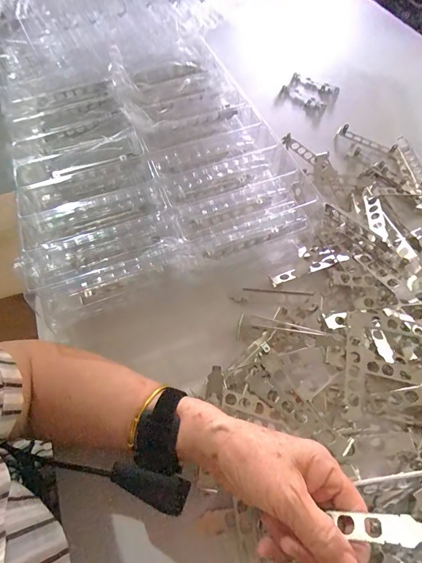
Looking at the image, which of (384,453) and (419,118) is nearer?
(384,453)

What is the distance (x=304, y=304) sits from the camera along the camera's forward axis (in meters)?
0.406

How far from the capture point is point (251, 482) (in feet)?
0.767

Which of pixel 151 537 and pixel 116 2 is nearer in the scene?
pixel 151 537

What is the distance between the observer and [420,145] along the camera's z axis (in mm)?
573

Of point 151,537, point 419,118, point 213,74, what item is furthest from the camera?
point 419,118

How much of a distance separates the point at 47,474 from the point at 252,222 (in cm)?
35.6

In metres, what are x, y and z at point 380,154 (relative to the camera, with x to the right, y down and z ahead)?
(0.297, -0.220, 0.559)

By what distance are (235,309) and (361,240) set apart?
8.05 inches

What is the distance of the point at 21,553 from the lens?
19.9 centimetres

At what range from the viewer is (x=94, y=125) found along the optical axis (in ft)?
1.544

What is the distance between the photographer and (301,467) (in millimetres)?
241

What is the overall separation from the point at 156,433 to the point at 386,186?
483mm

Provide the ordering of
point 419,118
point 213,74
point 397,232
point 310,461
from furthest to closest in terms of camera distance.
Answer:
point 419,118, point 213,74, point 397,232, point 310,461

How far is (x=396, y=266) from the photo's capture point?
1.350ft

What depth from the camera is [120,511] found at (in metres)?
0.307

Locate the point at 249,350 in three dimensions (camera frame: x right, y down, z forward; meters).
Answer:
(0.047, 0.084, 0.376)

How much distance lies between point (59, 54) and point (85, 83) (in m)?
0.237

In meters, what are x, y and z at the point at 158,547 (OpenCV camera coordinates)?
(-0.050, 0.260, 0.296)

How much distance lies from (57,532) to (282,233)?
1.214ft

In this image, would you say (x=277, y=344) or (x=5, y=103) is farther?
(x=5, y=103)

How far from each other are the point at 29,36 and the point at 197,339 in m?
0.748

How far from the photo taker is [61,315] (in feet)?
1.189
